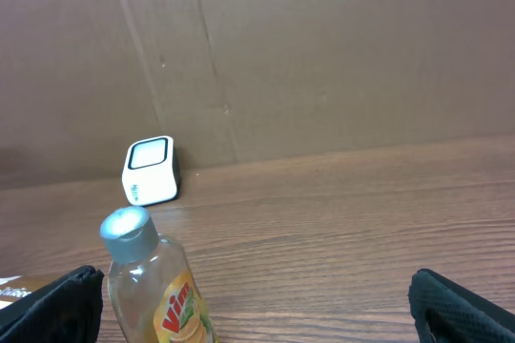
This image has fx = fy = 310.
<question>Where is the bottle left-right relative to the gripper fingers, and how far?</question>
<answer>2.8 inches left, more or less.</answer>
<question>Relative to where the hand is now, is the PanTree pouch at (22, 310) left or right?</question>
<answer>Looks like left.</answer>
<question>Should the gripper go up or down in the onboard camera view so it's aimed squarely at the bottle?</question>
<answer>Go down.</answer>
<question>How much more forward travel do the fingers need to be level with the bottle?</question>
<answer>That'd be 3.0 inches.</answer>
